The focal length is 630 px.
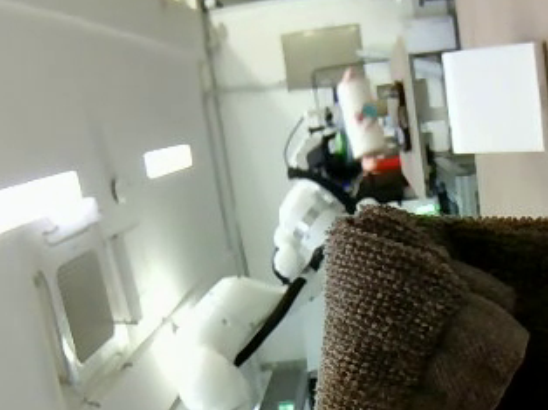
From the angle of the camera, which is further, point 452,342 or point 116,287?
point 116,287

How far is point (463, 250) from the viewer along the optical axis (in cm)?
11.0

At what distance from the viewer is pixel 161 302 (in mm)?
4416

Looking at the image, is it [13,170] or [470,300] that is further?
[13,170]

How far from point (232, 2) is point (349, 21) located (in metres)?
1.16

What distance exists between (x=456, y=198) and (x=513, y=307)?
8.172 ft

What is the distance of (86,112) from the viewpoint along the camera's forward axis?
3730mm

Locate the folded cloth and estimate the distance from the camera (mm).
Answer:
[529,391], 109 mm

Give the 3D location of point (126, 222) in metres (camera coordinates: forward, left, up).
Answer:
(4.067, 0.957, -0.097)

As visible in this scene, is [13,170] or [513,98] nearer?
[513,98]

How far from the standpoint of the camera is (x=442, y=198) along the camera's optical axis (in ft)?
8.86

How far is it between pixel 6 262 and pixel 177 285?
213.5cm

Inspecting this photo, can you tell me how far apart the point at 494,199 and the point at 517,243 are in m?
0.88

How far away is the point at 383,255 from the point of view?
0.10m

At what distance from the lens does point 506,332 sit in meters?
0.10

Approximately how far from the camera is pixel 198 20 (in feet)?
20.49

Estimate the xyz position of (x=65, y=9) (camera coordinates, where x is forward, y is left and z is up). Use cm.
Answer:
(359.9, 125.7, 120.0)

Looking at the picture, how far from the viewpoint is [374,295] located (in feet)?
0.35
